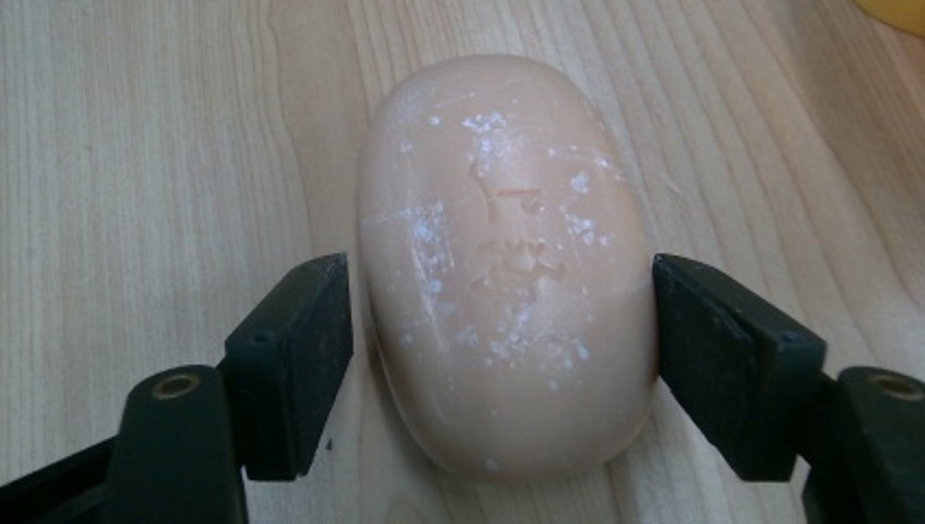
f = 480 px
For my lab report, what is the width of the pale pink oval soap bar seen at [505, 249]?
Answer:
4.8 cm
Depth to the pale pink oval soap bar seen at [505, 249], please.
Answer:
7.7 cm
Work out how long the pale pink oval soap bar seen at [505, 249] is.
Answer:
7.7 cm
